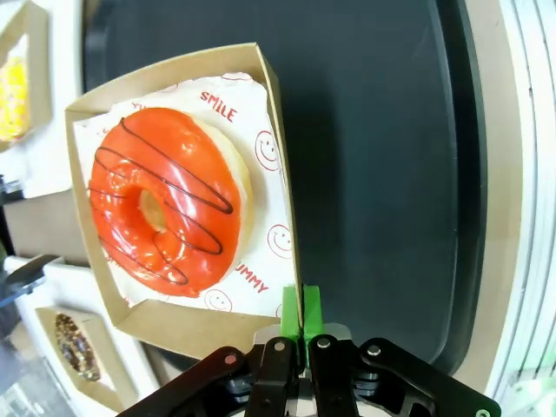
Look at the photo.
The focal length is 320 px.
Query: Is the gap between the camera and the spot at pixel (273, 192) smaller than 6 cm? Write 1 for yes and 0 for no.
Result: 0
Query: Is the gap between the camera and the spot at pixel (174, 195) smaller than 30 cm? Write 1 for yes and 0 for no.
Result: 1
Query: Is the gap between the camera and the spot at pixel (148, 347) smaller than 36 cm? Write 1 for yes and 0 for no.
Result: 1
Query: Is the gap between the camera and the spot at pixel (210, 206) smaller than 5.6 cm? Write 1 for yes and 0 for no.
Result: 0
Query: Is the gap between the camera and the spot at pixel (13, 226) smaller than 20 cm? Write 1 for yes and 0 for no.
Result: 0
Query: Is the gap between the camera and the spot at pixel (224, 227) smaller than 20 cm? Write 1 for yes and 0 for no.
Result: 1
